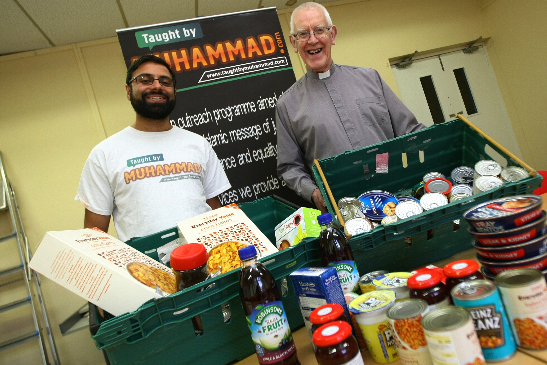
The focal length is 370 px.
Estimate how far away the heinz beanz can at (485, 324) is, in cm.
66.3
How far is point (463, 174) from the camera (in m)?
1.574
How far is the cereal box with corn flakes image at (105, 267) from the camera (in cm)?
93.7
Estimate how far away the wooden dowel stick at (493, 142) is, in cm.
131.6
